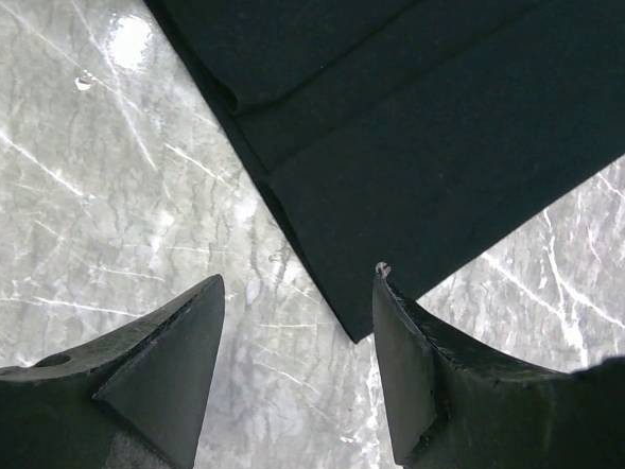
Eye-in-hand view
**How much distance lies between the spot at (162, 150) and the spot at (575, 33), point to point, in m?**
0.271 meters

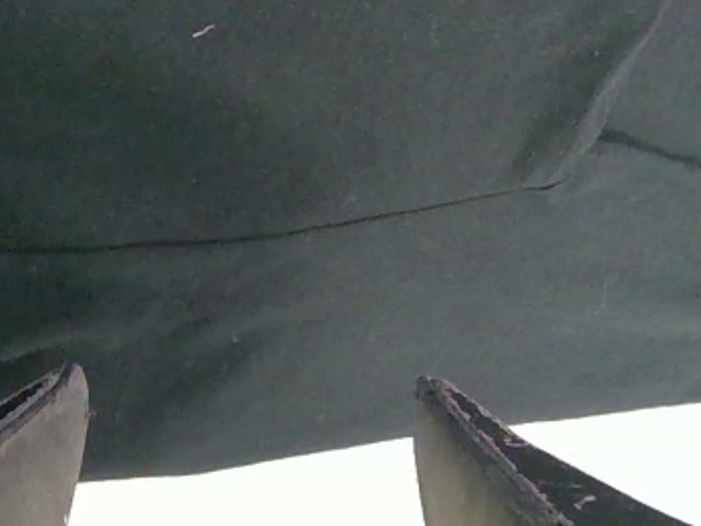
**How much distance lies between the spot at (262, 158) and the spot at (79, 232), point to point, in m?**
0.047 meters

